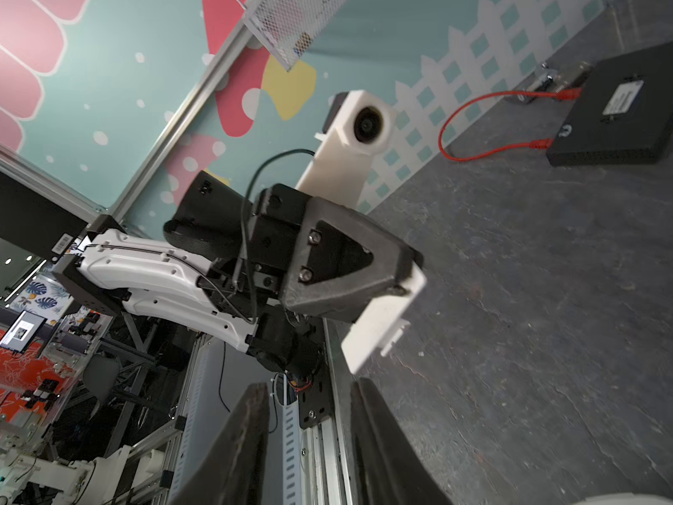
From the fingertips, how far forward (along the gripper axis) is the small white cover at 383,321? 3.5 centimetres
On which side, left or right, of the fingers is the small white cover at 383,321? right
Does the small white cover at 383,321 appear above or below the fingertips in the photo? above
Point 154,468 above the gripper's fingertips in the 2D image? no
